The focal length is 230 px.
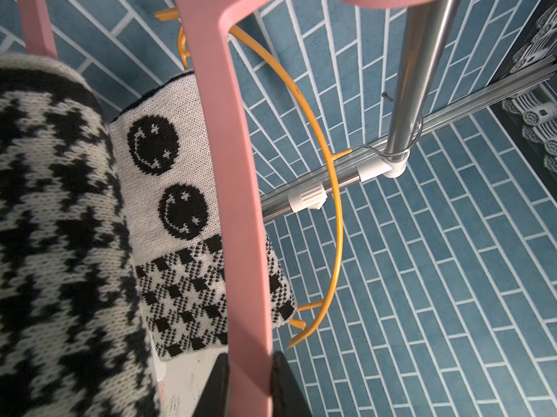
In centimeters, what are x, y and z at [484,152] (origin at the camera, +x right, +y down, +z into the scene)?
(48.7, -12.3, 62.5)

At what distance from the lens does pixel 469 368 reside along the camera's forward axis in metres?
0.56

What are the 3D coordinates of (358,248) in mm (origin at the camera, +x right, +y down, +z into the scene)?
(219, 107, 676)

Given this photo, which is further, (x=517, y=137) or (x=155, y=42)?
(x=517, y=137)

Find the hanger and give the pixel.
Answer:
[243, 216]

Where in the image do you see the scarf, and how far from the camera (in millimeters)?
[15,216], 86 millimeters

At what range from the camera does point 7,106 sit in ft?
0.32

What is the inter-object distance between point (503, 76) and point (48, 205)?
33.50 inches

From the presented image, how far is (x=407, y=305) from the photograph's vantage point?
24.21 inches

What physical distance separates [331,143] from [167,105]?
0.47 metres

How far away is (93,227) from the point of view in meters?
0.10

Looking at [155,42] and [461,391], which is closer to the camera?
[155,42]

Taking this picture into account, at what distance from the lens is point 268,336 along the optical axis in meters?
0.08

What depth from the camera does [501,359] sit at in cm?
54.4

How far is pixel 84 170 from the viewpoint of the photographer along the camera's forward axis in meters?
0.11

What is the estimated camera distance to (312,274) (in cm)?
71.1

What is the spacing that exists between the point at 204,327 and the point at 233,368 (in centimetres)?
19.3

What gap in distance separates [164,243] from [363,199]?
1.897 feet

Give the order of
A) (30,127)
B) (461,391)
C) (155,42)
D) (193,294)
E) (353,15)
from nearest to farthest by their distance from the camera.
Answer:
1. (30,127)
2. (193,294)
3. (155,42)
4. (353,15)
5. (461,391)
